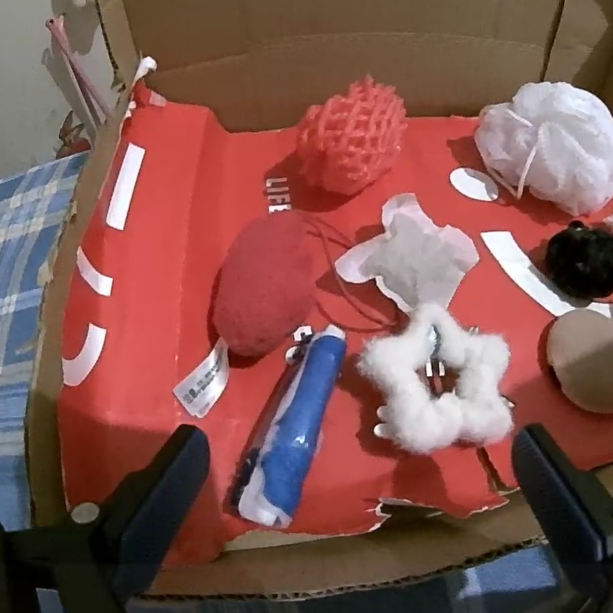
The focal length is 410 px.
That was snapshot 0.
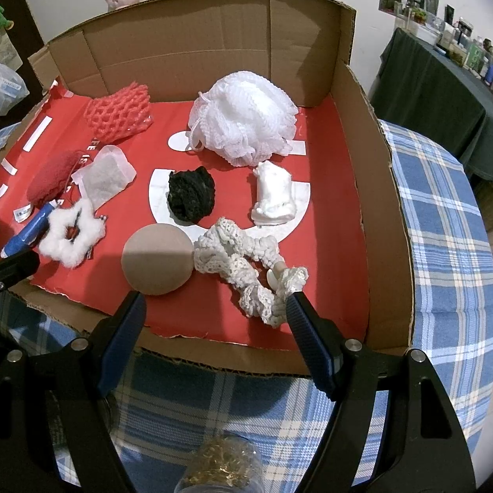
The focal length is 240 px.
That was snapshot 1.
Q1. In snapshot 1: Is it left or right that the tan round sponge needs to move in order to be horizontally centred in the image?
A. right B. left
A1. A.

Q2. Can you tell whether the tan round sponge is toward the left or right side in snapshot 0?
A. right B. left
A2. A.

